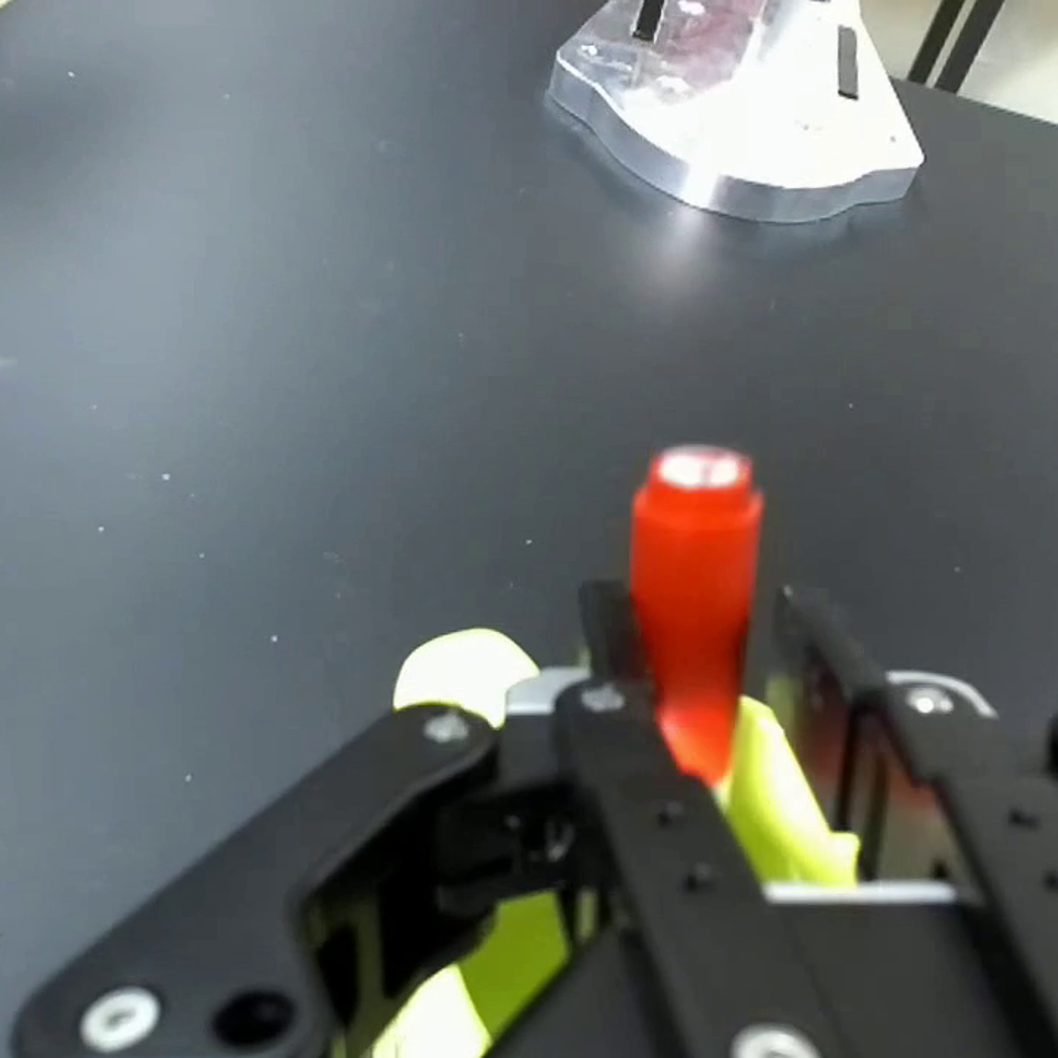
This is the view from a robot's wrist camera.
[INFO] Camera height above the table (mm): 254
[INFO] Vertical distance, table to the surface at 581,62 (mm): 20
